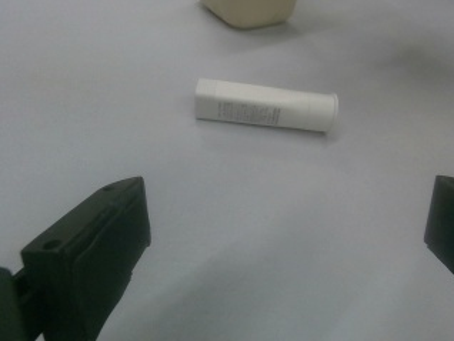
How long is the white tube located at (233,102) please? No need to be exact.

9 cm.

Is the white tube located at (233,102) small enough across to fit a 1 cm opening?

No.

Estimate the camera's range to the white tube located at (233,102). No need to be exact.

19 cm.

